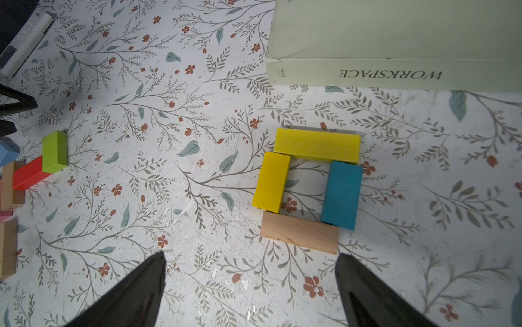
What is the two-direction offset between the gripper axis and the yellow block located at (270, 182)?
right: 18 mm and down: 23 mm

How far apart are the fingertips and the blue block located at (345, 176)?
137 mm

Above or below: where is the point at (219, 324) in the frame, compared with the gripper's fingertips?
below

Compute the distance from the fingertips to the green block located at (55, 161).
367 mm

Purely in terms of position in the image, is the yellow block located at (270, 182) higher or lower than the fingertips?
higher

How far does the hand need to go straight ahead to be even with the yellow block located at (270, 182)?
109 mm

